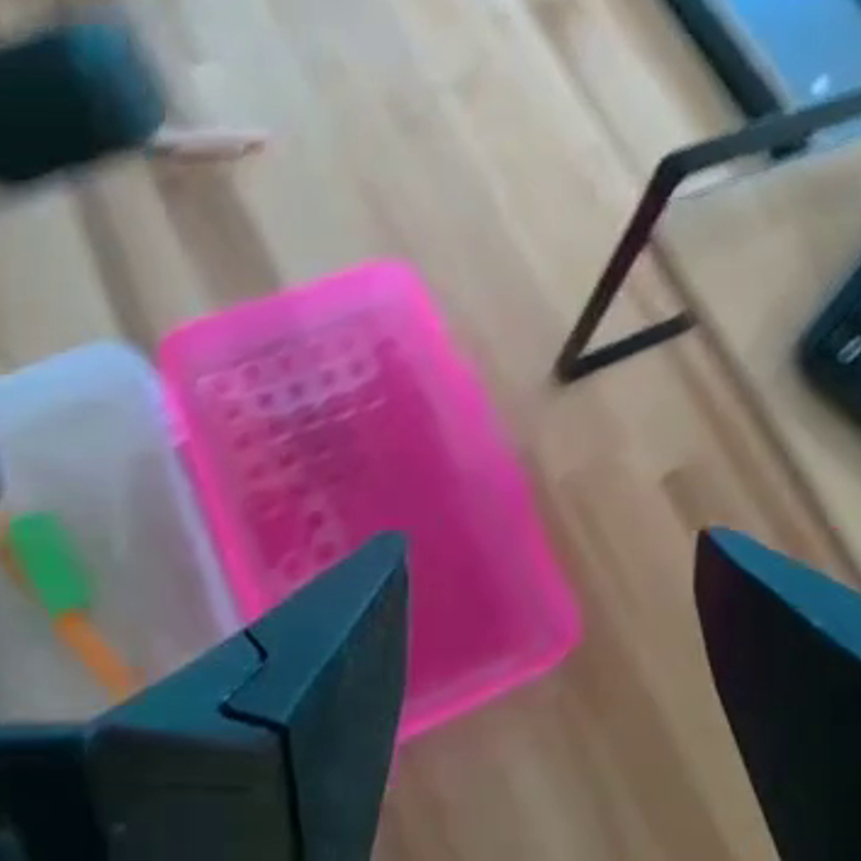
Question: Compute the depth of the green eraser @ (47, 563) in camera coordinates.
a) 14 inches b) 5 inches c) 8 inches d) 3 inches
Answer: a

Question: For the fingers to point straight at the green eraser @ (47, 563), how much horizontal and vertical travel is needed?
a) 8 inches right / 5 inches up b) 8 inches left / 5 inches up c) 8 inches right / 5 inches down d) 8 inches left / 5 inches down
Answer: d

